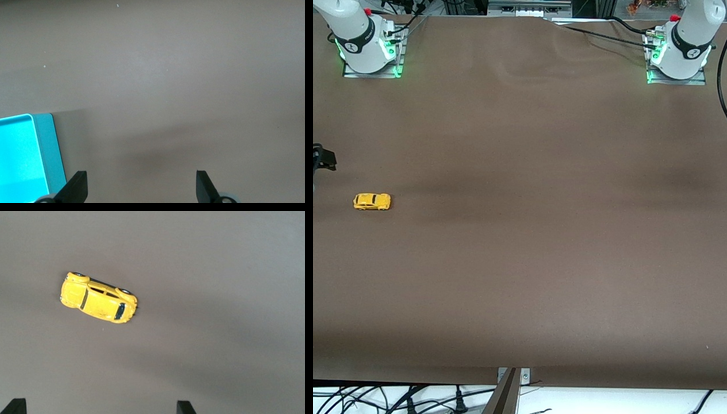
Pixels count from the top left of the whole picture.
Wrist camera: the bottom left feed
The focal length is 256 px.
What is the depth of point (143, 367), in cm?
40.3
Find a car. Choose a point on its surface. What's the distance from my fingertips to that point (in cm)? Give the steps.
Where the fingertips would meet: pixel (103, 405), depth ≈ 16.4 cm
Car: pixel (99, 297), depth ≈ 34.0 cm
Ahead = object depth - fingertip depth = 34.0 - 16.4 = 17.6 cm
Right of the fingertips ≈ -1.7 cm
Down from the fingertips ≈ -8.0 cm
Straight-line distance = sqrt(ahead^2 + right^2 + down^2) = sqrt(17.6^2 + (-1.7)^2 + (-8.0)^2) = 19.4 cm
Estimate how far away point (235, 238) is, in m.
0.33
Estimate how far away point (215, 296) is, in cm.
35.7
